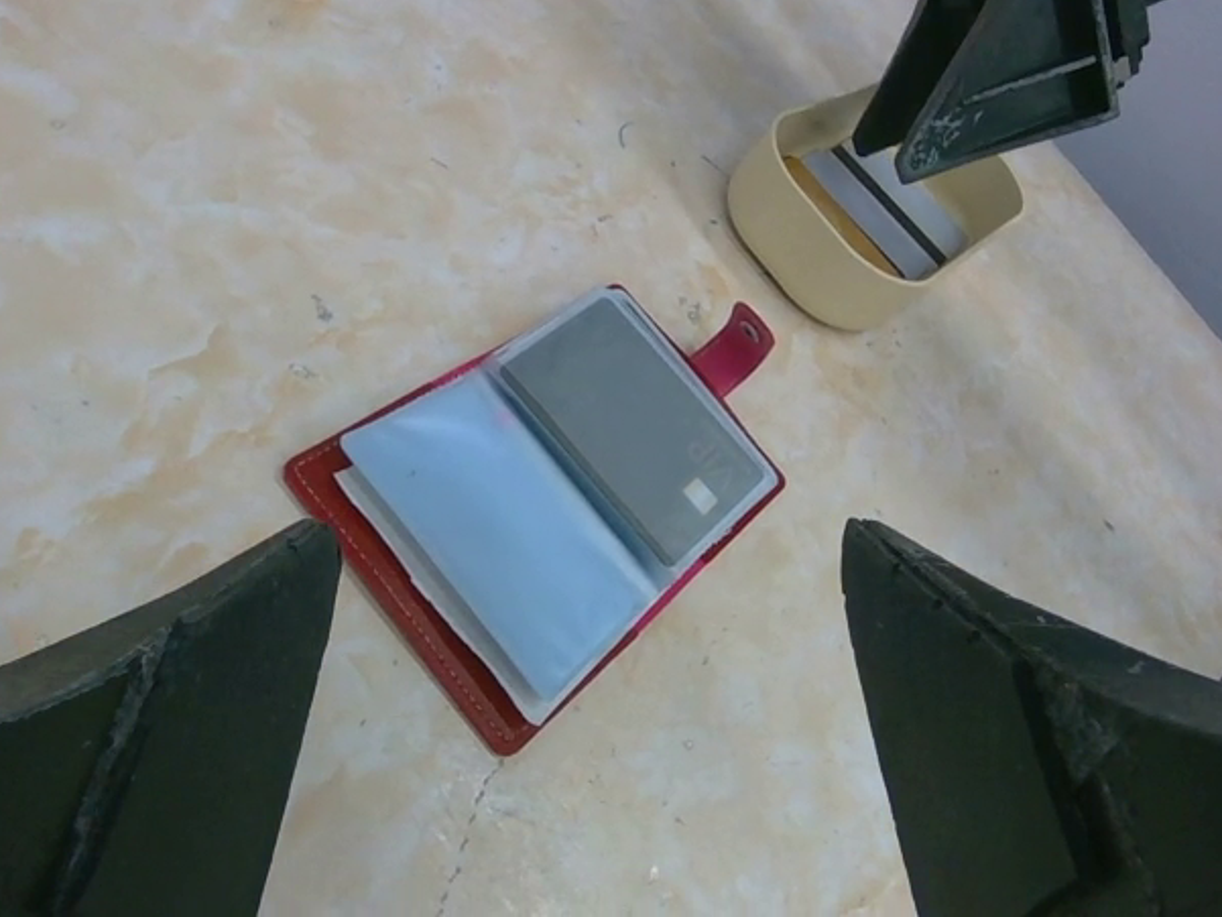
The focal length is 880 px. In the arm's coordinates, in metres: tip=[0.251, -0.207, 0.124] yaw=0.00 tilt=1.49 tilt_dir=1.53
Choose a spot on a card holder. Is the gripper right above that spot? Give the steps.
Card holder: at (503, 535)
Where the gripper would land: (409, 723)
Offset right in the image ~ 0.018 m
Offset up in the image ~ 0.053 m
Image right, in the arm's axes = (cos(yaw), sin(yaw)) = (cos(0.00), sin(0.00)) = (1.000, 0.000)
Image up, in the arm's axes = (-sin(yaw), cos(yaw)) = (0.000, 1.000)
Move = offset right * image right + offset up * image up = 0.018 * (1.000, 0.000) + 0.053 * (0.000, 1.000) = (0.018, 0.053) m
Target = tip + move = (0.251, -0.207) + (0.018, 0.053) = (0.269, -0.154) m
Length of the move = sqrt(0.018**2 + 0.053**2) = 0.056 m
Lined up (within 0.02 m)? 0.056 >= 0.02, so no
